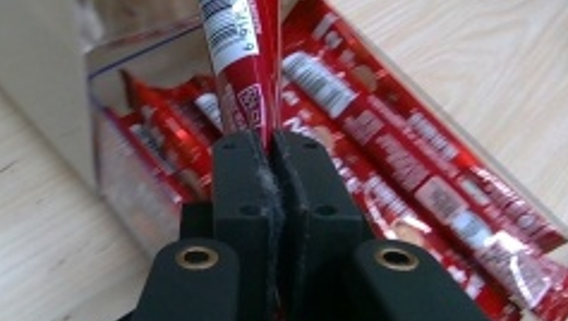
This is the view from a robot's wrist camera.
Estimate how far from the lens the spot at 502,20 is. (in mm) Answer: 408 millimetres
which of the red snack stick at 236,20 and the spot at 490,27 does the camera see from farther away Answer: The spot at 490,27
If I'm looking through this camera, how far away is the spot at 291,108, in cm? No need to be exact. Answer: 22 centimetres
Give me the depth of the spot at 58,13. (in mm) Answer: 153 millimetres
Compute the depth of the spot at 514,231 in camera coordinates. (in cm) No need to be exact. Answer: 21 centimetres
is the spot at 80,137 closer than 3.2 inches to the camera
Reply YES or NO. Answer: NO
